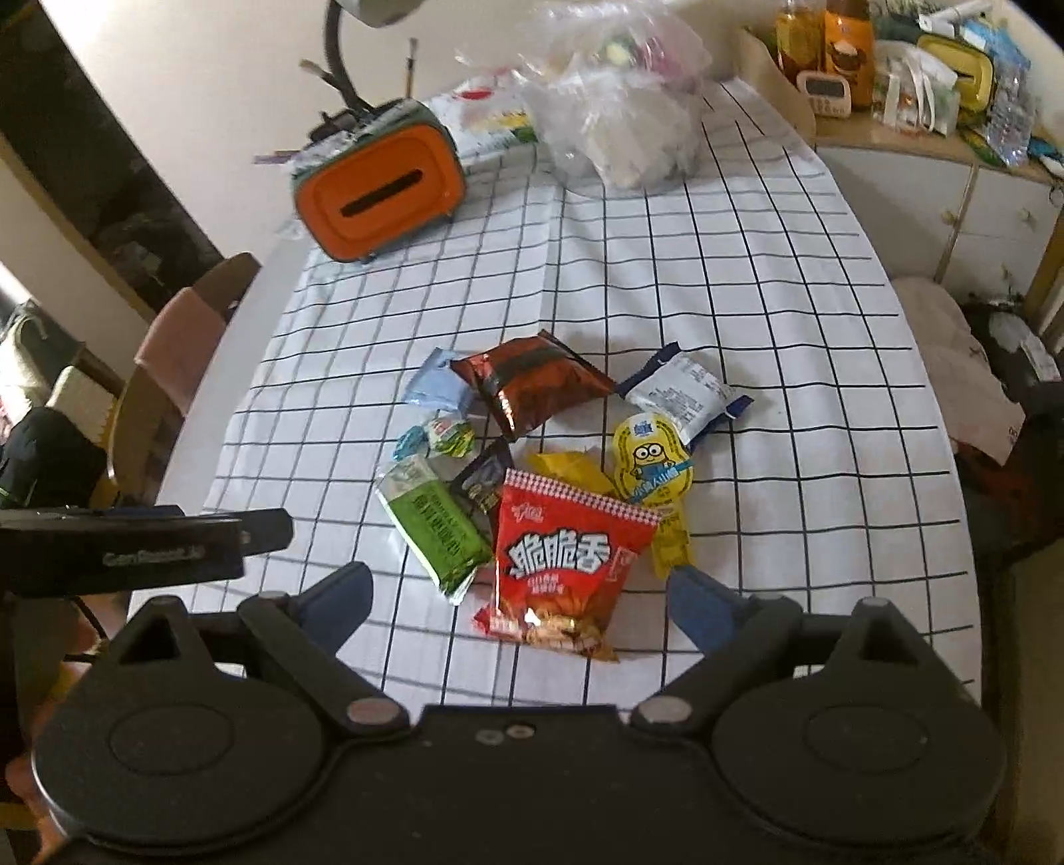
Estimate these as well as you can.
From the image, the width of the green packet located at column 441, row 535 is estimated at 4.5 centimeters.
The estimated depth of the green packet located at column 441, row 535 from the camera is 33.6 centimeters.
